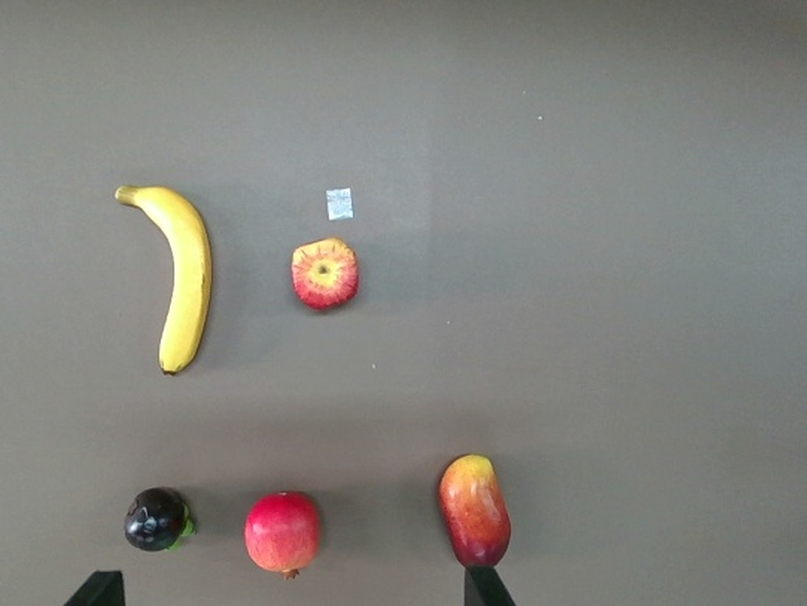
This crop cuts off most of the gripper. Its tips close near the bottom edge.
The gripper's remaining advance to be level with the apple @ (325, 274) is 15.2 inches.
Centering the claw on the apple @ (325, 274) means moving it 0.0 inches to the right and 4.4 inches up.
